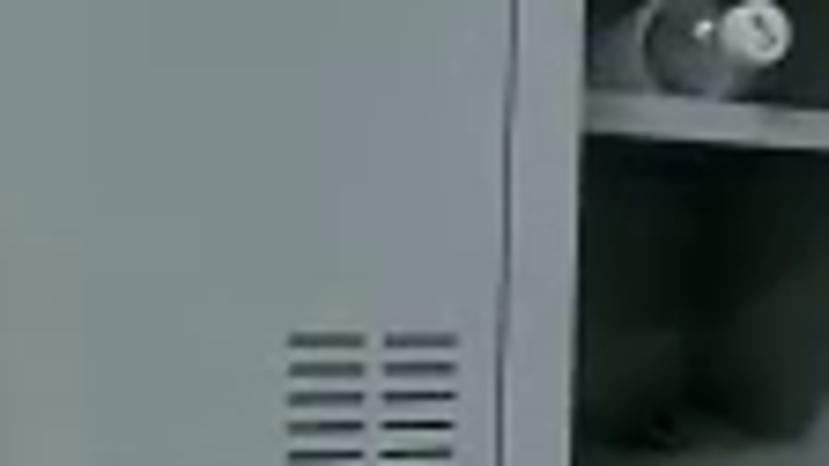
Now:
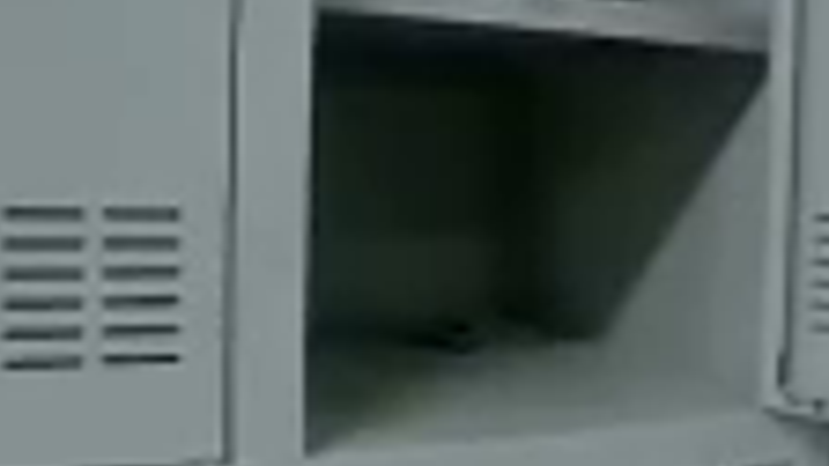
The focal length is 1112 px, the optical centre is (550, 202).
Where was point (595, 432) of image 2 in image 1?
out of view
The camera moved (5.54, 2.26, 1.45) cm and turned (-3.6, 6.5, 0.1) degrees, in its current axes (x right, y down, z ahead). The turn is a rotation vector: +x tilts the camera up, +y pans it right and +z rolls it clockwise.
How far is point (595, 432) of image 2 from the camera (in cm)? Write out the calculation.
Same point in image 1: out of view, so can't triangulate
Estimated depth ≈ 50.7 cm
